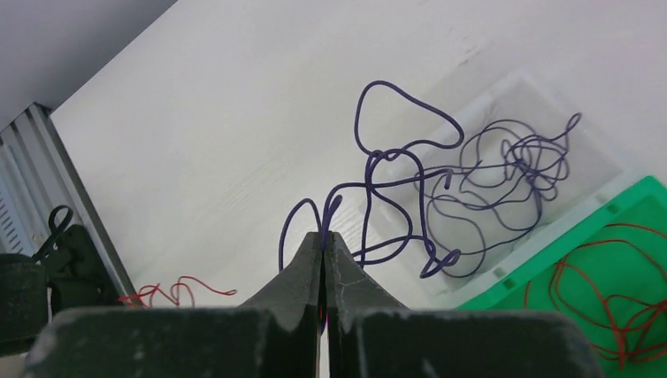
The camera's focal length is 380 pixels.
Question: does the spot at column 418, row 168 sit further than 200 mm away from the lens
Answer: yes

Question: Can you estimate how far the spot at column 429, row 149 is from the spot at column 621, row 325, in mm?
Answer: 220 mm

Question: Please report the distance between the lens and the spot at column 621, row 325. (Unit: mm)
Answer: 315 mm

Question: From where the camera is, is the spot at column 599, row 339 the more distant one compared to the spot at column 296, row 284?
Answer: yes

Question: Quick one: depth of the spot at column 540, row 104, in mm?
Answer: 320 mm

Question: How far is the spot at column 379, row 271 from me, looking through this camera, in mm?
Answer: 375 mm

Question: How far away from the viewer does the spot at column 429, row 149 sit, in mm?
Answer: 387 mm

